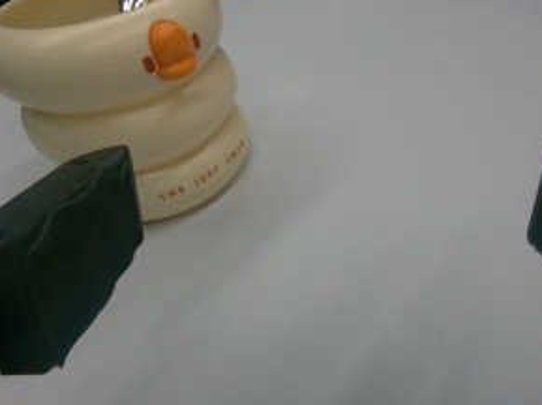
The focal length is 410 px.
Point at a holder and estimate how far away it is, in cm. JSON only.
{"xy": [119, 96], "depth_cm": 15.6}
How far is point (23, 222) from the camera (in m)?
0.060
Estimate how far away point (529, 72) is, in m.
0.282
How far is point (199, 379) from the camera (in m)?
0.144
